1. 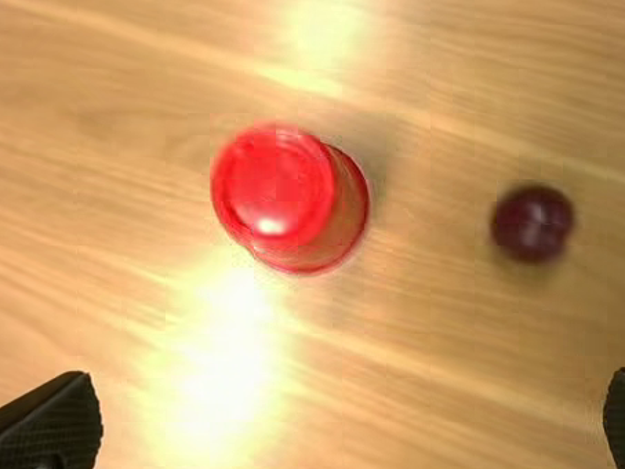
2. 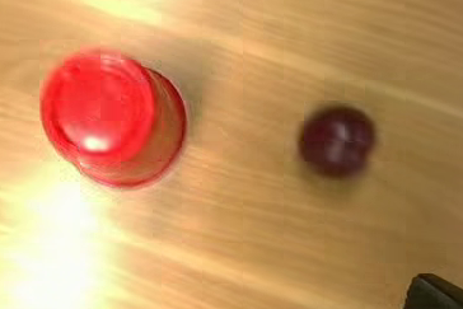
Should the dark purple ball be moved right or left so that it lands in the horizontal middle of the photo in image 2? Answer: left
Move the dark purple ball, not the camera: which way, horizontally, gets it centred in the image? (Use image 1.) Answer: left
